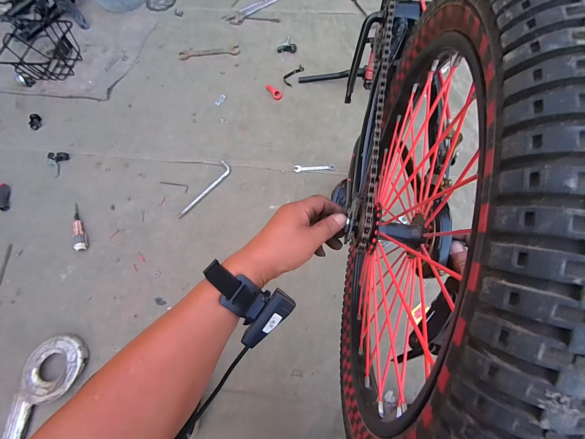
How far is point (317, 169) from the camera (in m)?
0.922
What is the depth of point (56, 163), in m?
0.944
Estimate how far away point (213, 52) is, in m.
1.152
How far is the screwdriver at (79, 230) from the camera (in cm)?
84.5
